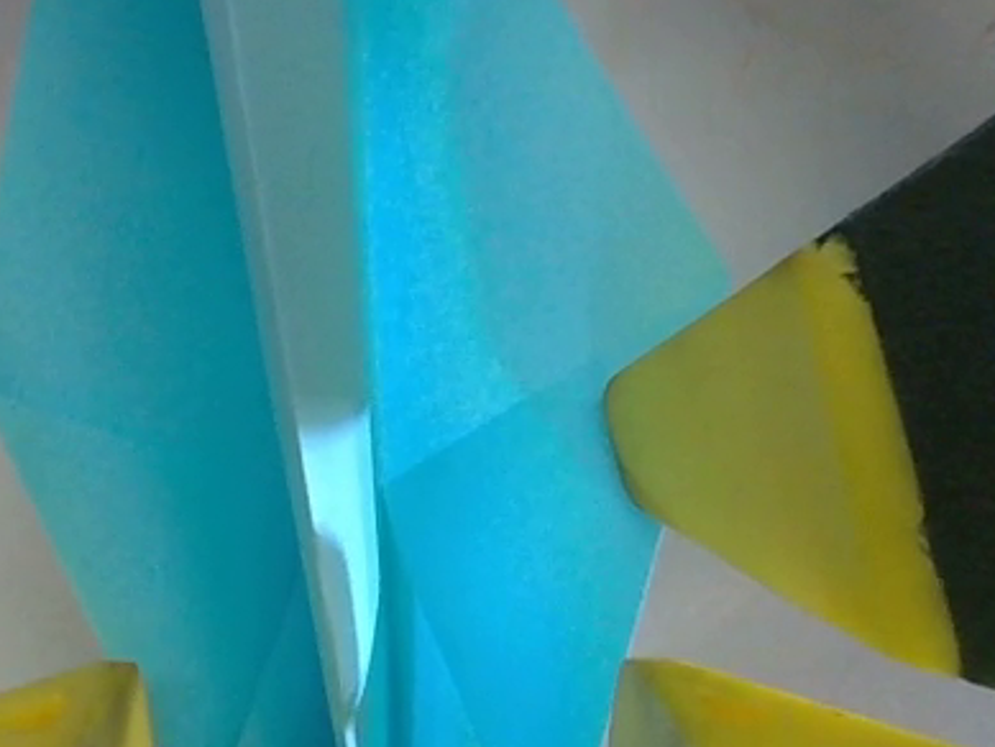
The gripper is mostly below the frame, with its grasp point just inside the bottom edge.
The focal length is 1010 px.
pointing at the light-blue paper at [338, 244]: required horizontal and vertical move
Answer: left 0.5 cm and up 2.7 cm
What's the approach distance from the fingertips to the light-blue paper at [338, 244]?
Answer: 5.3 cm
